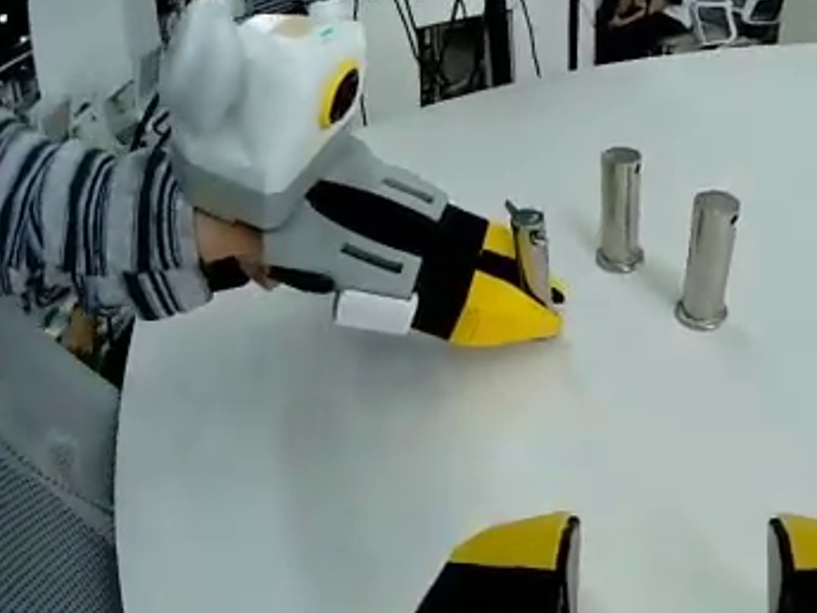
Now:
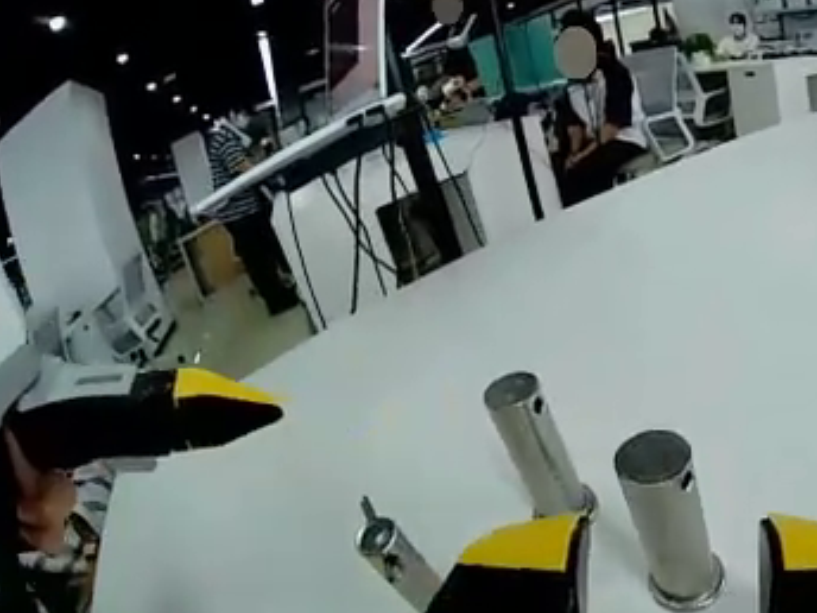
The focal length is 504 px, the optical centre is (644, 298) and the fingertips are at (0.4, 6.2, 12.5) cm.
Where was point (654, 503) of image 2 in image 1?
[709, 231]
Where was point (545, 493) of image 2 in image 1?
[613, 239]
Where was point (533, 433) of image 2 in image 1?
[625, 188]
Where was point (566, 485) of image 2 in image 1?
[631, 236]
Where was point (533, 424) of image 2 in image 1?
[628, 180]
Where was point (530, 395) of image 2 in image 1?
[634, 161]
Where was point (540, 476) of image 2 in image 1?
[616, 226]
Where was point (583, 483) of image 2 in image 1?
[633, 246]
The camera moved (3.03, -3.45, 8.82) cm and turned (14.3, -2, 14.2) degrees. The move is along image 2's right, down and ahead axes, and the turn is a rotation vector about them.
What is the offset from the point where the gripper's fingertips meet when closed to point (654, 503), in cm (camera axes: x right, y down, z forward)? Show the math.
Same point in image 1: (709, 231)
Lens distortion: too large to triangulate
Estimated depth ≈ 11.8 cm
Right of the camera ≈ 0.2 cm
Down from the camera ≈ 5.1 cm
Offset = (right, down, depth) - fingertips = (0.2, 5.1, 11.8) - (0.4, 6.2, 12.5) = (-0.2, -1.1, -0.7) cm
If I closed now, would that point be between the fingertips? maybe
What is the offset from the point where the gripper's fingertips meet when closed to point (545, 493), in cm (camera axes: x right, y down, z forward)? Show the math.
Same point in image 1: (613, 239)
Lens distortion: too large to triangulate
Estimated depth ≈ 16.9 cm
Right of the camera ≈ -3.6 cm
Down from the camera ≈ 7.0 cm
Offset = (right, down, depth) - fingertips = (-3.6, 7.0, 16.9) - (0.4, 6.2, 12.5) = (-4.0, 0.8, 4.4) cm
If I closed now, would that point be between the fingertips? no
